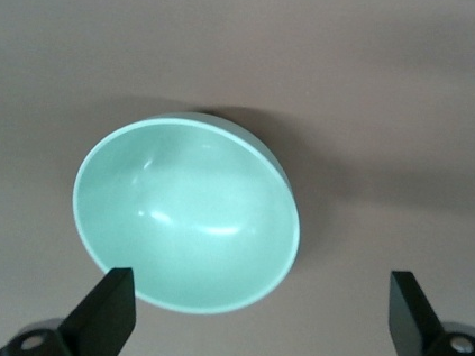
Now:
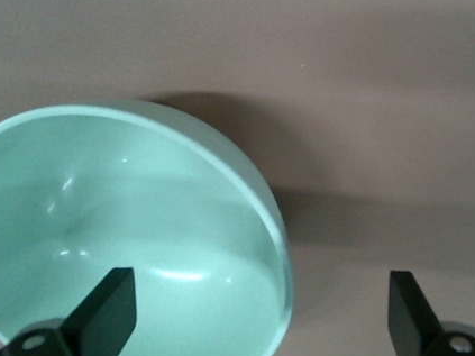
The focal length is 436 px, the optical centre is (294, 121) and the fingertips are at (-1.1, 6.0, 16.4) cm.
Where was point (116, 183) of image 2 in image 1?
[179, 165]
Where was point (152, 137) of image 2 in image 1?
[206, 134]
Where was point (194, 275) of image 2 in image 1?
[228, 229]
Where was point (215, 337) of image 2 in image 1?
[242, 269]
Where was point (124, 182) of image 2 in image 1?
[184, 164]
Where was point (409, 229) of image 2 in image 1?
[387, 188]
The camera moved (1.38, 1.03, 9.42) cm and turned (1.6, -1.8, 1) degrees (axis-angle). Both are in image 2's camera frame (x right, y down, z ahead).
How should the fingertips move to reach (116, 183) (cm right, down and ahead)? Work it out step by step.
In image 1: (179, 165)
Lens distortion: small
Without the rotation = (179, 165) rotated by (-1.6, 1.8, -1) degrees = (194, 179)
Disparity in x = 194 - 116 = 78 px
Pixels from centre = 194 - 294 = -100 px
Depth = (focal length * move right - pixels from centre * move ahead) / disparity = (436 * 1.38 - (-100) * 9.42) / 78 = (601.68 - (-942)) / 78 = 1543.68 / 78 = 19.8 cm
Right of the camera = (x - centre x) * depth / focal length = (116 - 294) * 19.8 / 436 = -8.1 cm
Down from the camera = (y - centre y) * depth / focal length = (183 - 121) * 19.8 / 436 = 2.8 cm
From the fingertips = (right, down, depth) - fingertips = (-8.1, 2.8, 19.8) - (-1.1, 6.0, 16.4) = (-7.0, -3.2, 3.4) cm
If I closed now, would that point be between the fingertips? no
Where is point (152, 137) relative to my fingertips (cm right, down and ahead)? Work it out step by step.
In image 1: (206, 134)
Lens distortion: small
Without the rotation = (206, 134) rotated by (-1.6, 1.8, -1) degrees = (220, 147)
Disparity in x = 220 - 152 = 68 px
Pixels from centre = 220 - 294 = -74 px
Depth = (focal length * move right - pixels from centre * move ahead) / disparity = (436 * 1.38 - (-74) * 9.42) / 68 = (601.68 - (-697.08)) / 68 = 1298.76 / 68 = 19.1 cm
Right of the camera = (x - centre x) * depth / focal length = (152 - 294) * 19.1 / 436 = -6.2 cm
Down from the camera = (y - centre y) * depth / focal length = (137 - 121) * 19.1 / 436 = 0.7 cm
From the fingertips = (right, down, depth) - fingertips = (-6.2, 0.7, 19.1) - (-1.1, 6.0, 16.4) = (-5.1, -5.3, 2.7) cm
If I closed now, would that point be between the fingertips? no
